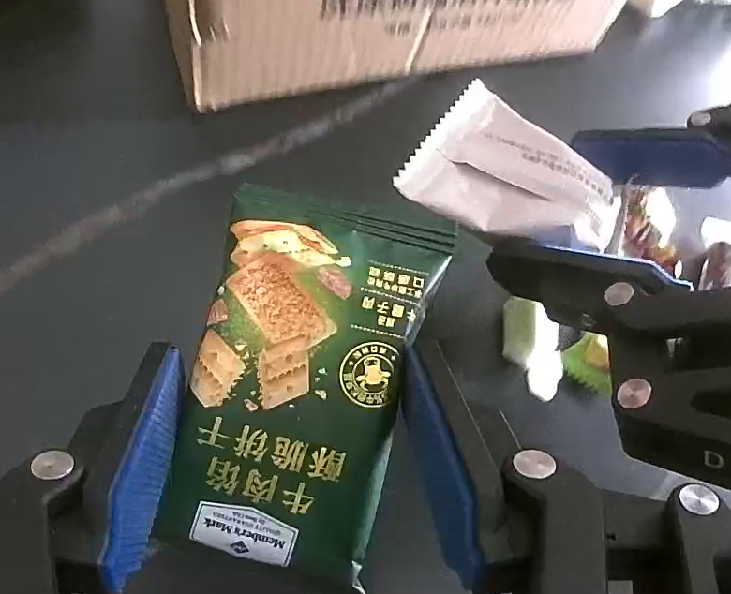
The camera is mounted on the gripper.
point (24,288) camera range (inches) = 7.3
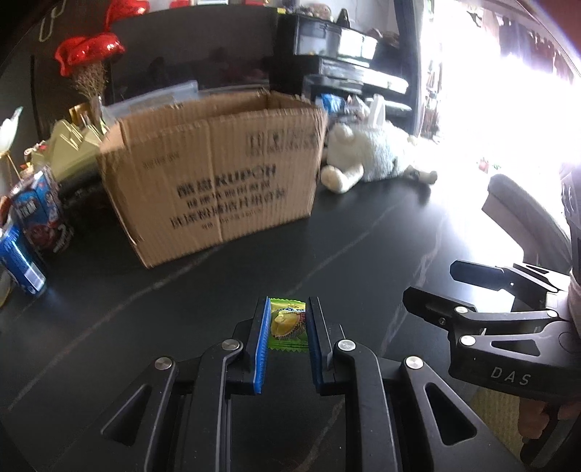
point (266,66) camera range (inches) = 50.6
